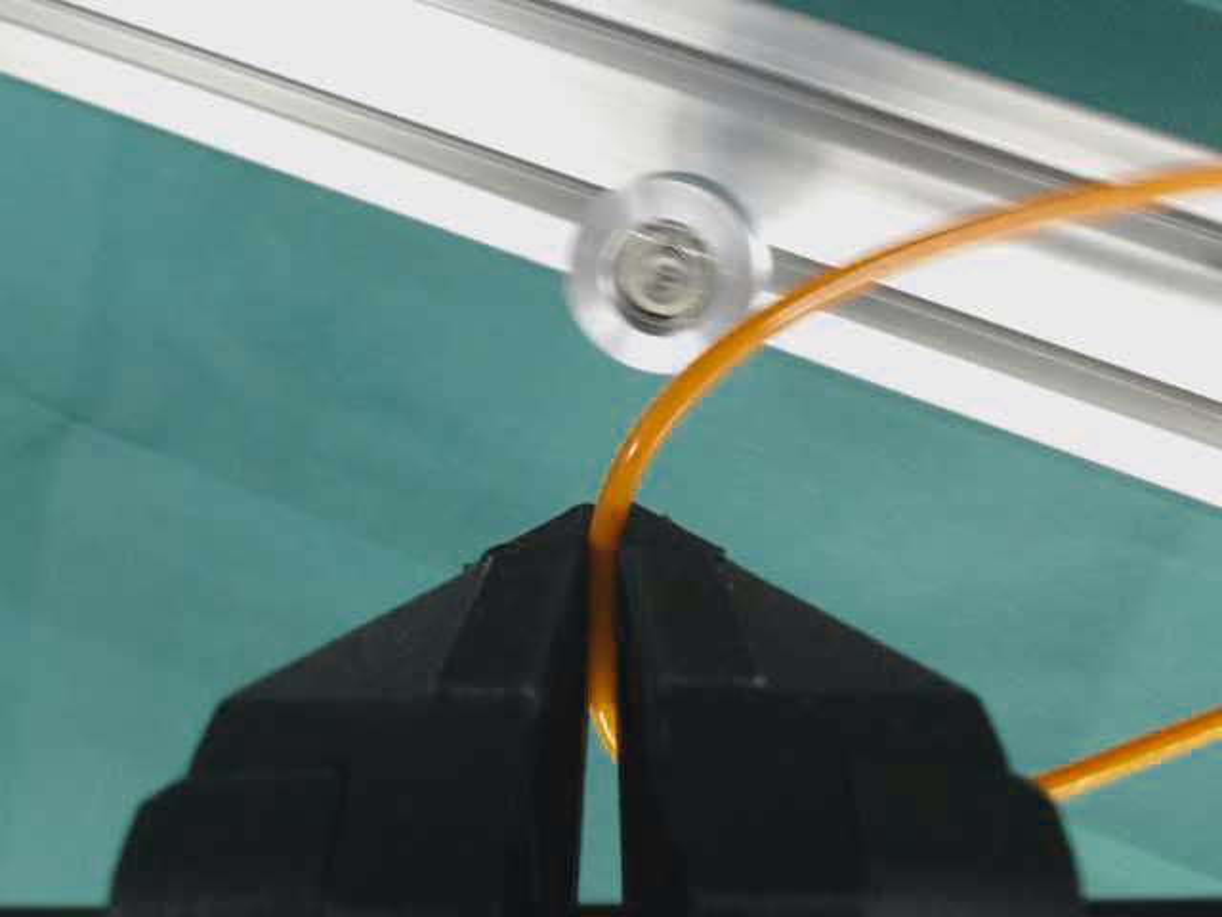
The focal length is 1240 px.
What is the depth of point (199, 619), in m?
0.342
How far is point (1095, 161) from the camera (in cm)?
22.2
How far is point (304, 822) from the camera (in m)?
0.070
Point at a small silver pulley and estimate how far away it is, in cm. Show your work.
Position in the image: (673, 262)
Edges: (589, 337), (729, 197)
Size in pixels = √((729 - 589)² + (337 - 197)²) = 198 px
Physical size ≈ 3.4 cm
Depth = focal length · physical size / size in pixels = 1240 · 3.4 / 198 = 21.3 cm
